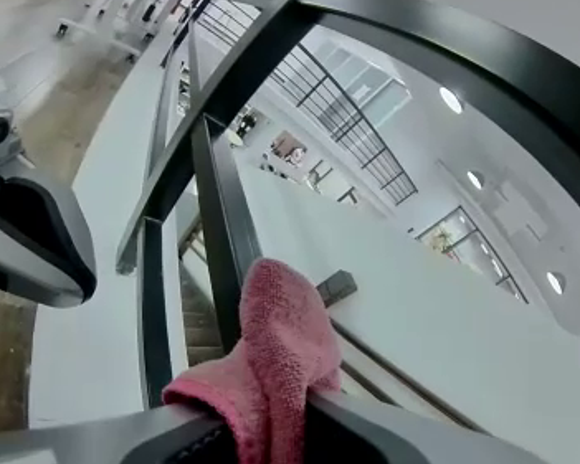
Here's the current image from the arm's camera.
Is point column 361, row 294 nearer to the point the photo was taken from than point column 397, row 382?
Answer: no
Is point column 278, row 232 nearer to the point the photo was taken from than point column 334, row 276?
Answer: no
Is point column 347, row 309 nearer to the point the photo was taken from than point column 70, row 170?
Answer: no
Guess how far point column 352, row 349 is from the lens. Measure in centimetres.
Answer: 139
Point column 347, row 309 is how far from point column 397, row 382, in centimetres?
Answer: 54
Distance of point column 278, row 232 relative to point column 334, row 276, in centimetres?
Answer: 86
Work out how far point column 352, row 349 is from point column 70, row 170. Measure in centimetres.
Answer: 157
